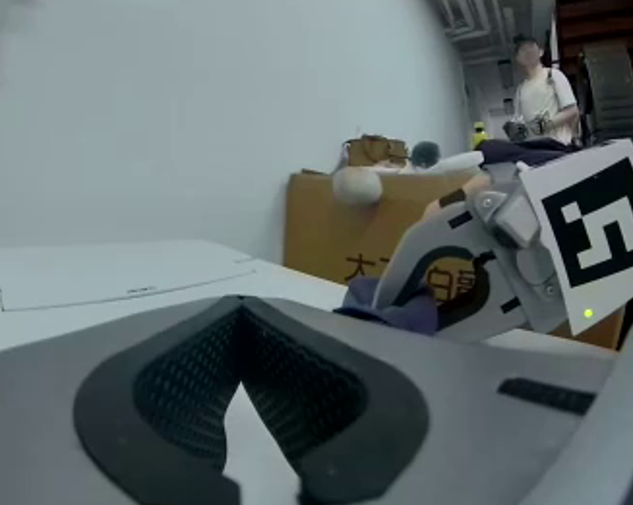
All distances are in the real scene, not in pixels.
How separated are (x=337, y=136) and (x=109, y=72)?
2.717 ft

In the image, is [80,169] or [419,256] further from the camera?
[80,169]

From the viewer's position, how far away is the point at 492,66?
3.503m

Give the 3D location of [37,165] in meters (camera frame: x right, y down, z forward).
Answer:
(-0.470, -0.117, 0.340)

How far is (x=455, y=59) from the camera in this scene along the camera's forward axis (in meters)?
3.085

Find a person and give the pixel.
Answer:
(533,82)

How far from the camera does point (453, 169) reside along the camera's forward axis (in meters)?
0.607

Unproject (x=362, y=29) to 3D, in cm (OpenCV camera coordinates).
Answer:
(28.0, -102.4, 114.7)

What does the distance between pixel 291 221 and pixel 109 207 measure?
50.5cm

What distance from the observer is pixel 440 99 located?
234.3 centimetres

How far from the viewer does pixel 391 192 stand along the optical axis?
64.9 centimetres

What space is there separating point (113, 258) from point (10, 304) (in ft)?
0.565

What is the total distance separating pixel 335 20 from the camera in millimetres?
963

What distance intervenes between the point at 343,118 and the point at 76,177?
0.953m

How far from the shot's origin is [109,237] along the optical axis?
482mm

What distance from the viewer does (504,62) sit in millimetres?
3408

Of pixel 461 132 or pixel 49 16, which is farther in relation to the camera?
pixel 461 132

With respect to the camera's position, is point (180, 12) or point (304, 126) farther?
point (304, 126)
